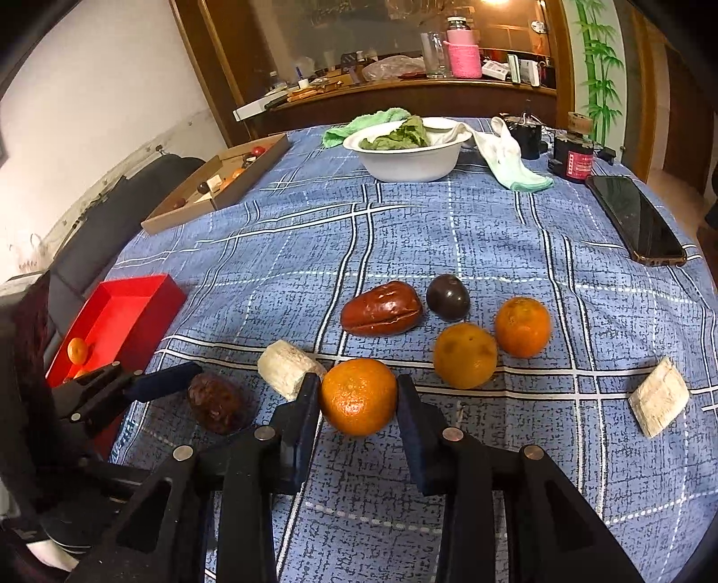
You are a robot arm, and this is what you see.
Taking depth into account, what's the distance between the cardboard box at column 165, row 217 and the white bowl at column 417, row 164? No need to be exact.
40 centimetres
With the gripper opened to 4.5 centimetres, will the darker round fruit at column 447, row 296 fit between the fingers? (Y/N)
Y
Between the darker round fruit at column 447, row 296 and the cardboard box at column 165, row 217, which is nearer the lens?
the darker round fruit
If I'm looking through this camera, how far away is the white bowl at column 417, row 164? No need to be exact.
25 centimetres
